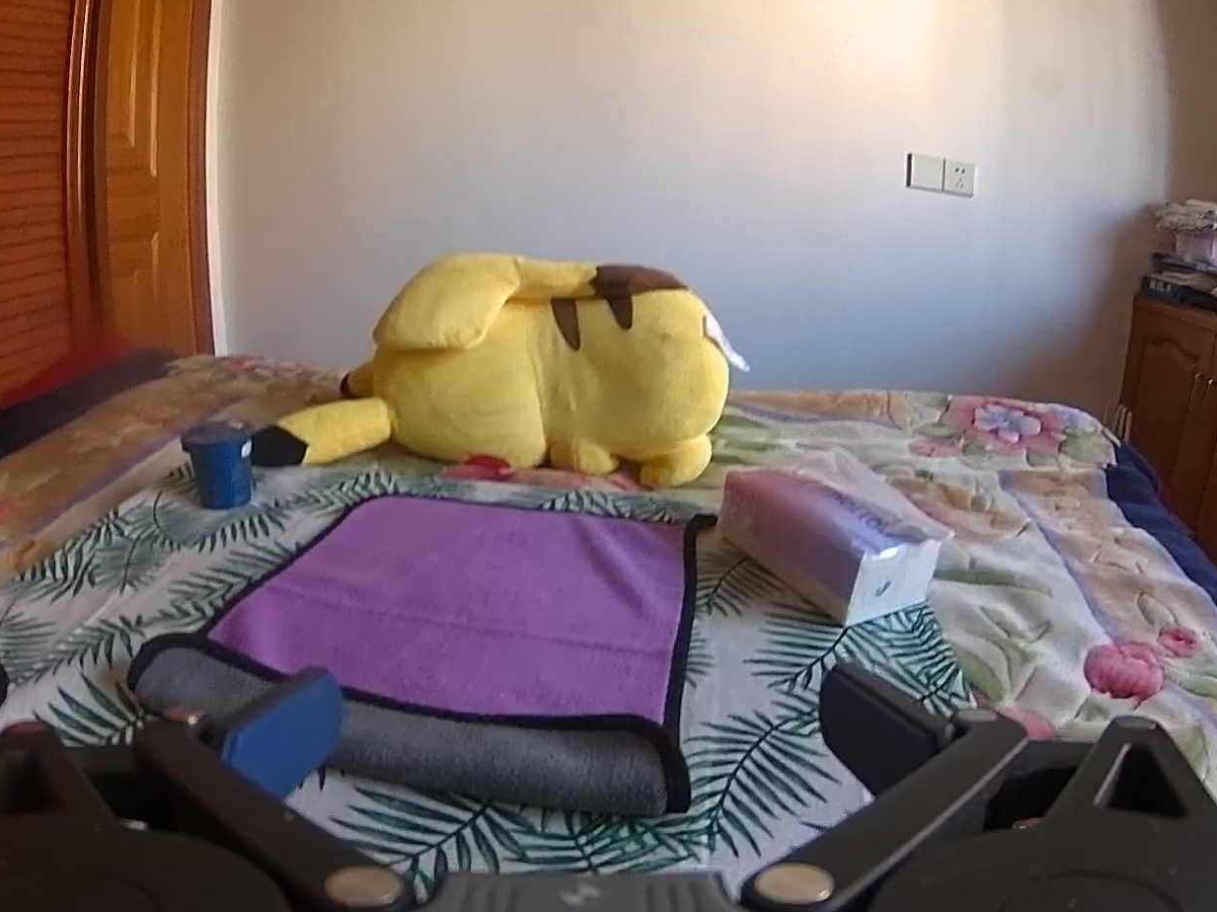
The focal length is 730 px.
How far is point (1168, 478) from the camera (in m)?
1.278
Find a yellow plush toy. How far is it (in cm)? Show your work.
Position in the image: (581, 367)
Edges: (496, 456), (507, 255)
Span in the image = sqrt((507 - 496)^2 + (456 - 255)^2) = 201 px
True span: about 21.7 cm
Distance from the camera = focal length * true span / span in the image = 730 * 21.7 / 201 = 78.8 cm
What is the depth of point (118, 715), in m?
0.333
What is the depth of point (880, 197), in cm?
151.0
